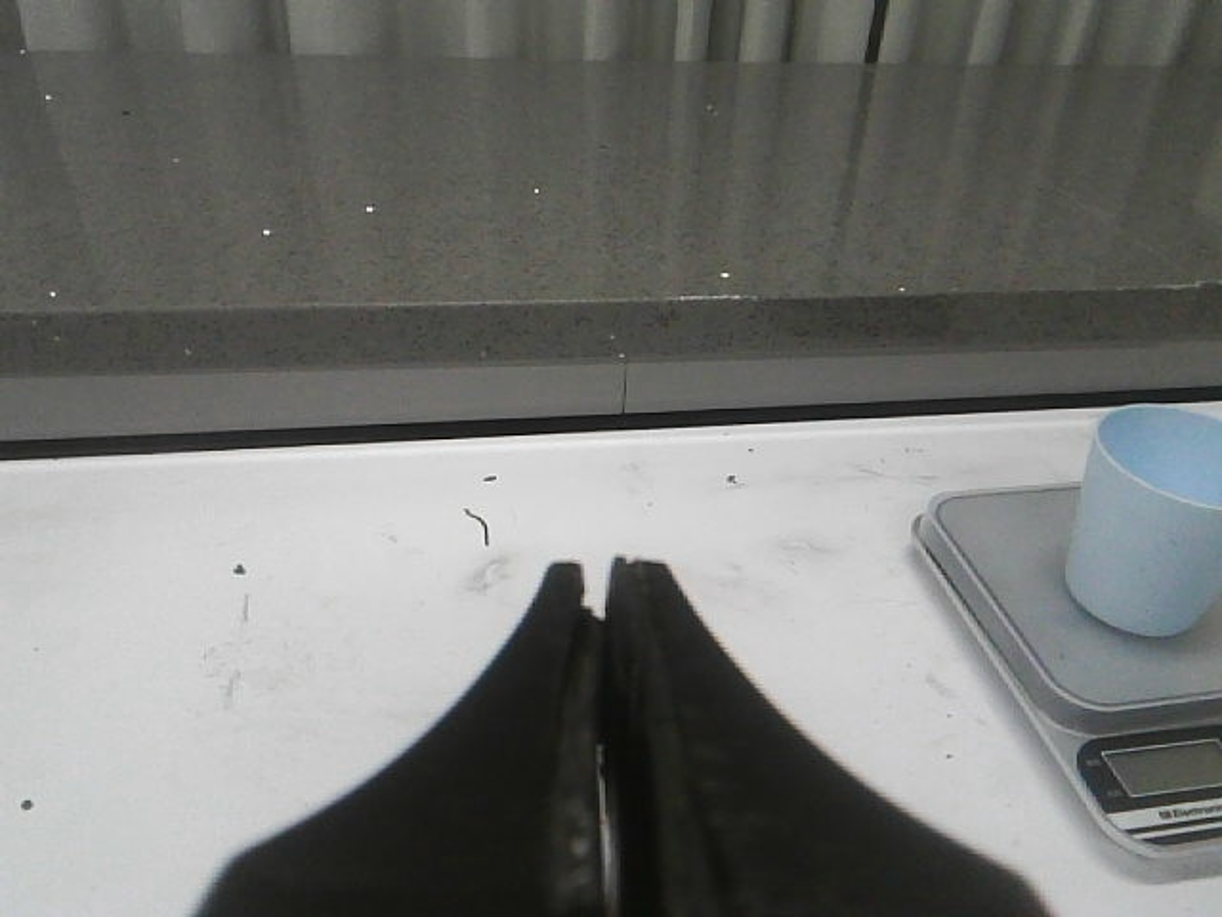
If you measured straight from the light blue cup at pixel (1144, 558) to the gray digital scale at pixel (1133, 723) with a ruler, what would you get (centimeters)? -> 6.8cm
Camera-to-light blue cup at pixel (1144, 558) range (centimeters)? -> 39.2cm
